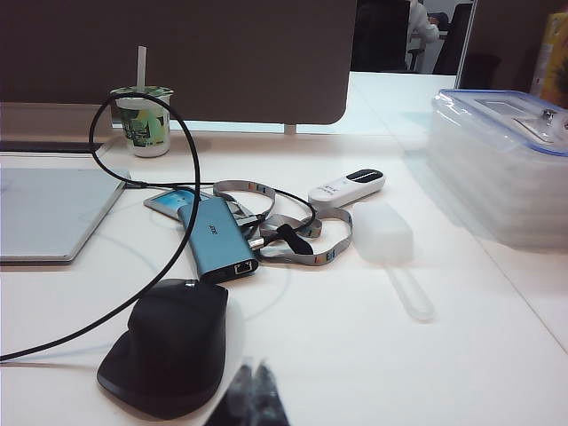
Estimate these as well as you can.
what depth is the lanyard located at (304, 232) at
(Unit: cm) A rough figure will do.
43 centimetres
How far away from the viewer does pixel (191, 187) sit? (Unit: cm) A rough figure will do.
54 centimetres
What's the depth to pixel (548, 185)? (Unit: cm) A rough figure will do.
41 centimetres
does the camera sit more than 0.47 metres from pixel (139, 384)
No
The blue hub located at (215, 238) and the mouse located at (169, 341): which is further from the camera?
The blue hub
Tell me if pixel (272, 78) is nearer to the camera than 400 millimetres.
No
